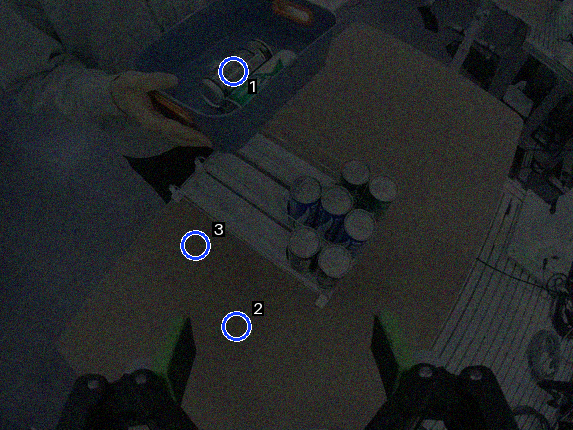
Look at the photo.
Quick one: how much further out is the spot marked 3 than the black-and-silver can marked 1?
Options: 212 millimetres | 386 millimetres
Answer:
212 millimetres
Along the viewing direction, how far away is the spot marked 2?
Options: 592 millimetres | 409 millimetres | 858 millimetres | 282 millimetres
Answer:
592 millimetres
